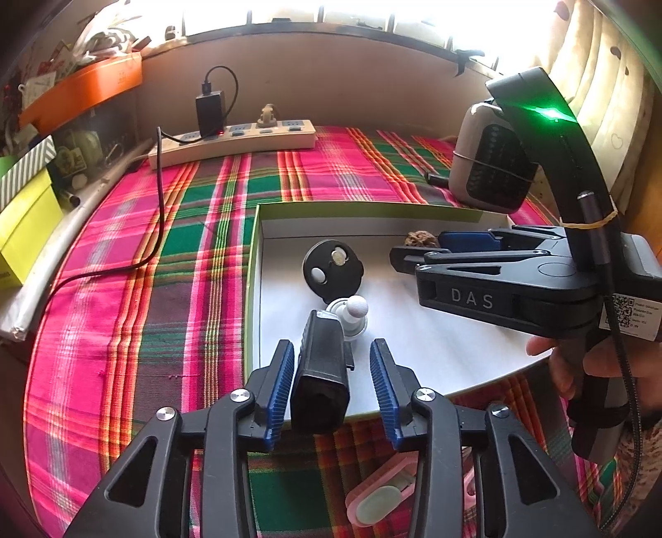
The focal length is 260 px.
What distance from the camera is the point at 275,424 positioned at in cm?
7.2

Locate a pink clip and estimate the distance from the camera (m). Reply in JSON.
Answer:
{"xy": [381, 493], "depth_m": 0.082}

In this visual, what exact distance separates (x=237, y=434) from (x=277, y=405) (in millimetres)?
19

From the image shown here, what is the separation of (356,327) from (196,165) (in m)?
0.311

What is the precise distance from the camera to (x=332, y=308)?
0.146 m

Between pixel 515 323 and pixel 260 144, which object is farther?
pixel 260 144

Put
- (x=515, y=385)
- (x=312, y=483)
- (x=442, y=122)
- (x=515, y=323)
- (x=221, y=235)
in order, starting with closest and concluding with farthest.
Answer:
(x=515, y=323)
(x=312, y=483)
(x=515, y=385)
(x=221, y=235)
(x=442, y=122)

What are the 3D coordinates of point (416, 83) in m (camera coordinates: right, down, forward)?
(0.177, -0.412, 0.391)

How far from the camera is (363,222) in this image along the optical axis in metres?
0.200

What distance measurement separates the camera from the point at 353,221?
19.8 cm

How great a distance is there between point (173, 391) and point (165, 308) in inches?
2.43

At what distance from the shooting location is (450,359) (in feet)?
0.487

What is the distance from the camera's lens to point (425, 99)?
0.418 meters

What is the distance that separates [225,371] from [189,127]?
0.516m

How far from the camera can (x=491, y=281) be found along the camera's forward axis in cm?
8.3

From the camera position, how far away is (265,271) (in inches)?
7.05

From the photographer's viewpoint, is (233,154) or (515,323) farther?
(233,154)

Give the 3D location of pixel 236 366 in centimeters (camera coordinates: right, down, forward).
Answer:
(-5.5, 4.9, 13.6)
